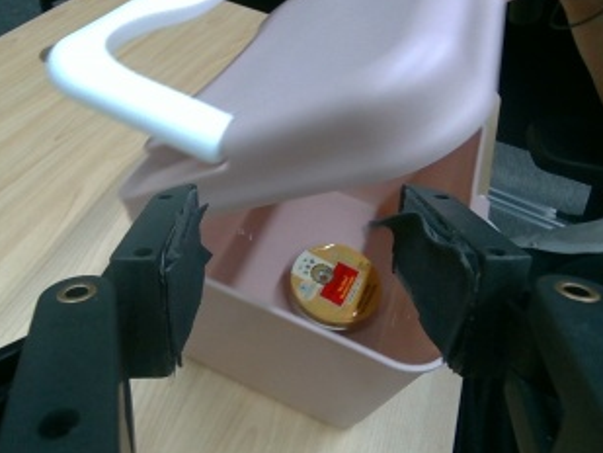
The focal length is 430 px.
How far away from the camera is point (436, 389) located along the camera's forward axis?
0.319 m

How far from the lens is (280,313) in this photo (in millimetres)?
193

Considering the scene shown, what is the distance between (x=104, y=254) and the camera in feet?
1.094

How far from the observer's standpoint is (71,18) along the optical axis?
0.539 meters

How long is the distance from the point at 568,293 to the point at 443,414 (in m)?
0.269

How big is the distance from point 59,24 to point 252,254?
43.4 centimetres

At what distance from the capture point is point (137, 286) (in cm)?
7.6

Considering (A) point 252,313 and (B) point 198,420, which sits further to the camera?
(B) point 198,420

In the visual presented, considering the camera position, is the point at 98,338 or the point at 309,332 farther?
the point at 309,332

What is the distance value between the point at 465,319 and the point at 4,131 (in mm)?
464

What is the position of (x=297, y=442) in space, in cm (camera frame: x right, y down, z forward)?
(-0.3, 14.1, 27.8)

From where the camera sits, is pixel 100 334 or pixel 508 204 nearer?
pixel 100 334

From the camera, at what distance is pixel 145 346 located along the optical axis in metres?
0.080

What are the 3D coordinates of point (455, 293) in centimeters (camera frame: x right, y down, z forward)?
(3.0, 1.3, 8.6)

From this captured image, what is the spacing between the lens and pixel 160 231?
3.36 inches

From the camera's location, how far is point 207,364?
0.287m

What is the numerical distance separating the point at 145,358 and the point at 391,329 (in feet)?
0.880
